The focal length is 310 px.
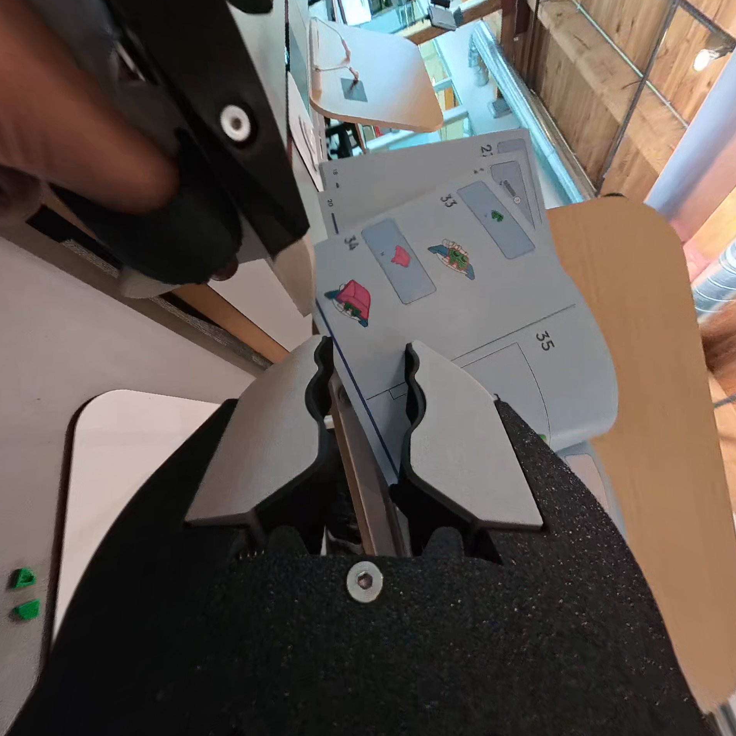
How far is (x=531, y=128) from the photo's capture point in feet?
12.304

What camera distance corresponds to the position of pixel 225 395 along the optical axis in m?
0.315

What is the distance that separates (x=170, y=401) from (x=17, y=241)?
129 mm

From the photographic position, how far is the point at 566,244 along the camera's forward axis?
18.8 centimetres

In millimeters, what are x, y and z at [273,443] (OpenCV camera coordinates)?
(-24, 19, 78)

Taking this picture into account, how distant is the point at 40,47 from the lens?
0.169 ft

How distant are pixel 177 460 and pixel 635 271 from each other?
25.3 centimetres

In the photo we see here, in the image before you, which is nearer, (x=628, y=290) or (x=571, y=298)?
(x=571, y=298)

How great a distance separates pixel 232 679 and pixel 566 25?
5.950 meters

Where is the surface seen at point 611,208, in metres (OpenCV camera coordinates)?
(0.148, -0.098, 0.189)

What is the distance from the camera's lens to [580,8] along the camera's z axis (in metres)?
3.654

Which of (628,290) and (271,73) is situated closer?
(628,290)

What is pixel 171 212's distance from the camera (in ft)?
0.239

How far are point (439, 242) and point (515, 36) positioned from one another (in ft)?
22.776

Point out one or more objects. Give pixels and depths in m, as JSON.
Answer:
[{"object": "light wooden curved panel", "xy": [639, 397], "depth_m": 0.193}, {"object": "booklet", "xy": [458, 316], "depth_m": 0.152}, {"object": "white rounded tray", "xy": [124, 437], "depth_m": 0.207}]

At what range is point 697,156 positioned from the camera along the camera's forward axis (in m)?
1.666

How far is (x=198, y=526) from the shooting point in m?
0.061

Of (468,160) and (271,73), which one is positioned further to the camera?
(271,73)
